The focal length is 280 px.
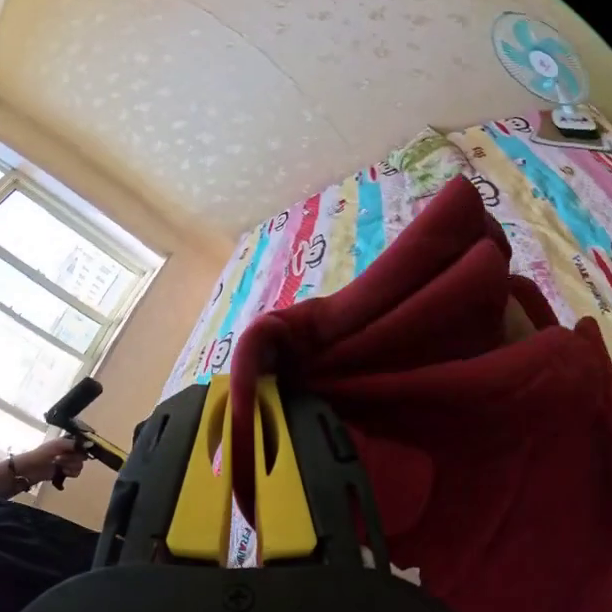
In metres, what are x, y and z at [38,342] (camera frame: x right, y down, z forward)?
(-1.460, 0.103, 1.081)

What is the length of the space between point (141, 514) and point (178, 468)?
0.017 meters

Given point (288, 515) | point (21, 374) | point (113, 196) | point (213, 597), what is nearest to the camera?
point (213, 597)

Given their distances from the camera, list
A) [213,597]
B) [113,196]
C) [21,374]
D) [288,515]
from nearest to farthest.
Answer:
[213,597]
[288,515]
[21,374]
[113,196]

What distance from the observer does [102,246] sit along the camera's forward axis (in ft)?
5.053

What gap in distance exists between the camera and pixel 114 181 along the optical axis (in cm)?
151.1

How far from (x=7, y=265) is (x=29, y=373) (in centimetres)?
68.3

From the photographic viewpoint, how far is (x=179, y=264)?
171.2 centimetres

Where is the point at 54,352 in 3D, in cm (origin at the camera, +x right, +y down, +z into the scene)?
(-139.1, 17.5, 113.7)

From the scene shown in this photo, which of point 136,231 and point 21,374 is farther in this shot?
point 136,231

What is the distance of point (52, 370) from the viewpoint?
43.32 inches

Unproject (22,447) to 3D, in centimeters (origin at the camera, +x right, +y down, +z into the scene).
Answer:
(-147.6, 65.4, 82.0)

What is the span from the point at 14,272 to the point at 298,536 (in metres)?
1.952

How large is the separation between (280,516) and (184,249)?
1.940 m

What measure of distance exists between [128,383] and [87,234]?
1060mm

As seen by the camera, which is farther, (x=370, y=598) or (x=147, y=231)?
(x=147, y=231)

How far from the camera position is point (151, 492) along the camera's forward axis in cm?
5.2

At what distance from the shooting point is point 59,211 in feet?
4.450

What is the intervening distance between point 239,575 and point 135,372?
1.593 metres

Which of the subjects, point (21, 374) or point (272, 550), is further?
point (21, 374)

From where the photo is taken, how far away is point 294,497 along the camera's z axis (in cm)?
6.0

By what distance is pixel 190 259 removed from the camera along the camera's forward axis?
1.783 metres

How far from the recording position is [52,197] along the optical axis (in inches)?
51.57
